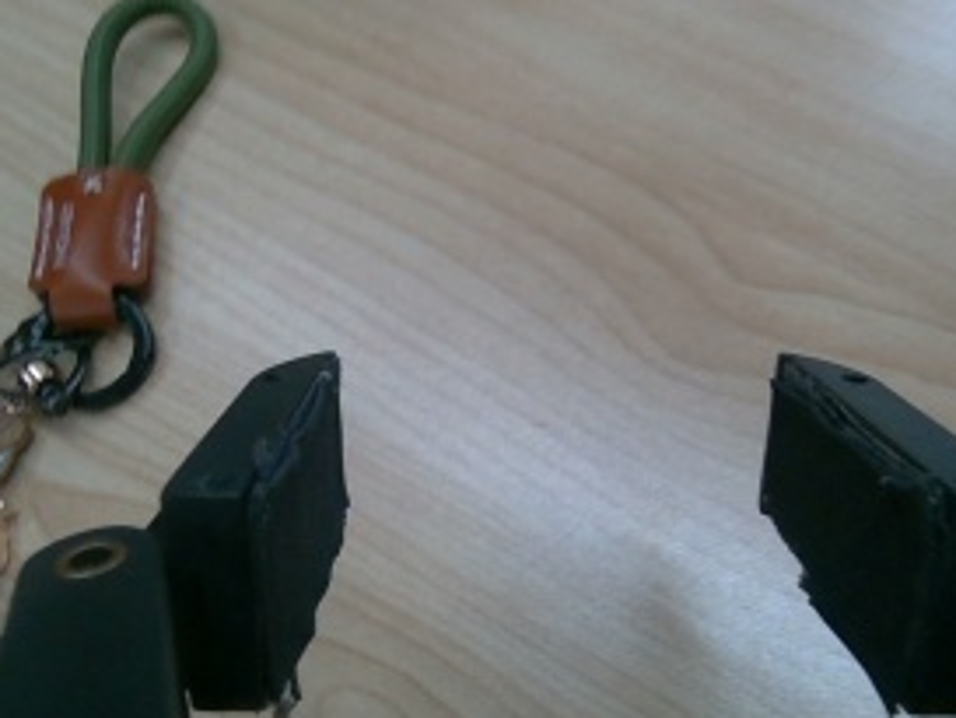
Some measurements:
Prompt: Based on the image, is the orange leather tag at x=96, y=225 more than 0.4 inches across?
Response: Yes.

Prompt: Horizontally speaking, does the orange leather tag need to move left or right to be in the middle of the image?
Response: Right.

